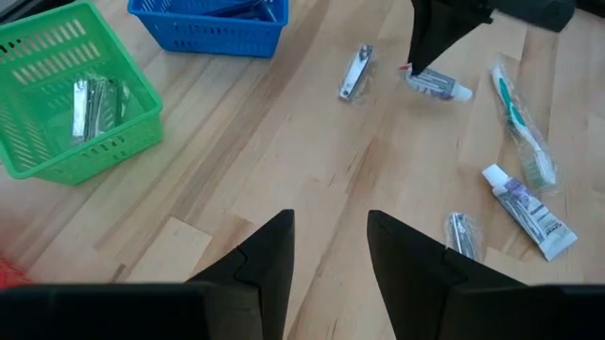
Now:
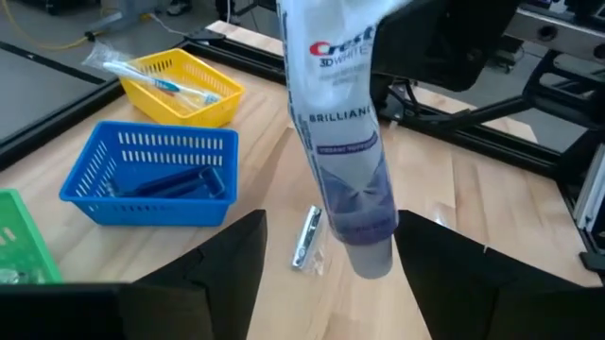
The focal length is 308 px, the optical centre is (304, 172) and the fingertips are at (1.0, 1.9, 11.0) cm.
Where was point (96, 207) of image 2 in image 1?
[160, 25]
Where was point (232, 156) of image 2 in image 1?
out of view
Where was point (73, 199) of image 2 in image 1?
[139, 13]
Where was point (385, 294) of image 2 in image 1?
[422, 132]
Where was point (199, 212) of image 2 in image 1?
[253, 38]
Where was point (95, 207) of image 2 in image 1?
[159, 25]
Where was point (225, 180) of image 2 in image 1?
[276, 6]
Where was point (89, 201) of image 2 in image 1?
[153, 16]
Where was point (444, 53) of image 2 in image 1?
out of view
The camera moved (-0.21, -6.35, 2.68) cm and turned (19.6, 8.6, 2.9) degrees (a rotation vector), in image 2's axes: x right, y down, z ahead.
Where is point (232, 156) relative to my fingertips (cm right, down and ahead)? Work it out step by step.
In image 1: out of view, so can't triangulate
Estimated depth ≈ 34.8 cm
Right of the camera ≈ -8.3 cm
Down from the camera ≈ -1.9 cm
Offset = (right, down, depth) − fingertips = (-8.3, -1.9, 34.8) − (1.0, 1.9, 11.0) = (-9.3, -3.8, 23.8) cm
Would the fingertips close on that exact spot? no
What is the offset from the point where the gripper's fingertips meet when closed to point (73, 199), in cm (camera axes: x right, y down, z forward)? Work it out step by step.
In image 1: (139, 13)
Lens distortion: small
Without the rotation = (139, 13) rotated by (-19.6, -8.6, -2.9) degrees = (91, 131)
Disparity in y = 131 − 199 = -68 px
Pixels from centre = 131 − 172 = -41 px
Depth = (focal length × move down − pixels from centre × move ahead) / disparity = (308 × (-6.35) − (-41) × 2.68) / (-68) = (-1955.8 − (-109.88)) / (-68) = -1845.92 / (-68) = 27.1 cm
Right of the camera ≈ -20.7 cm
Down from the camera ≈ 2.4 cm
Offset = (right, down, depth) − fingertips = (-20.7, 2.4, 27.1) − (1.0, 1.9, 11.0) = (-21.7, 0.5, 16.1) cm
Would the fingertips close on that exact spot? no
